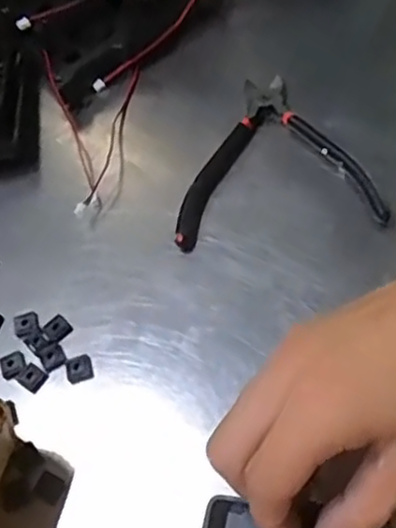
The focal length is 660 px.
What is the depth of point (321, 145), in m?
0.420
